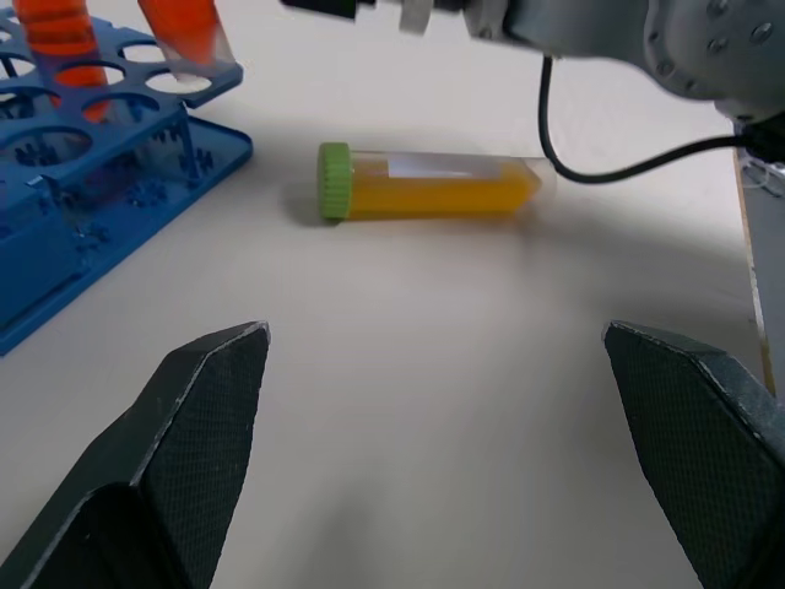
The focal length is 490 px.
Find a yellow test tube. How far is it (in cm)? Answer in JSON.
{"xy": [429, 187], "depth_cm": 23.0}
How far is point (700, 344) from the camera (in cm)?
7.8
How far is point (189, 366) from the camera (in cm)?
7.1
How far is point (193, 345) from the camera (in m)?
0.078
